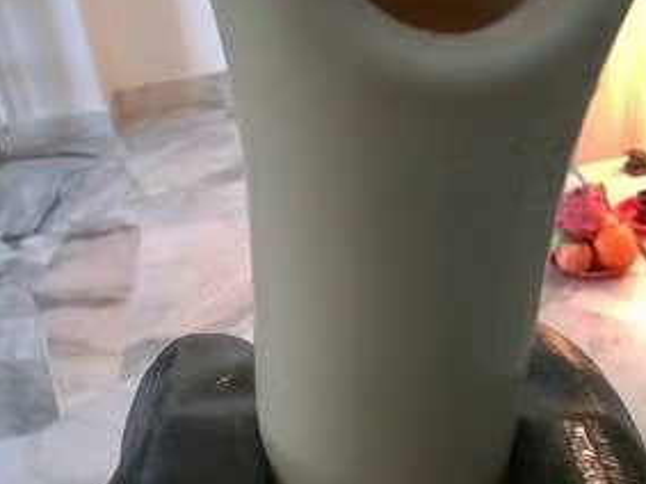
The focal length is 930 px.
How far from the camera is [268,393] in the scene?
6.8 cm

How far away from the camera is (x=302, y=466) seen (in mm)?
67

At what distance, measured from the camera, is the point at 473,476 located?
67mm

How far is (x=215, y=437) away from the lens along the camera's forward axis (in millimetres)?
69

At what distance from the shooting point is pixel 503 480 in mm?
71
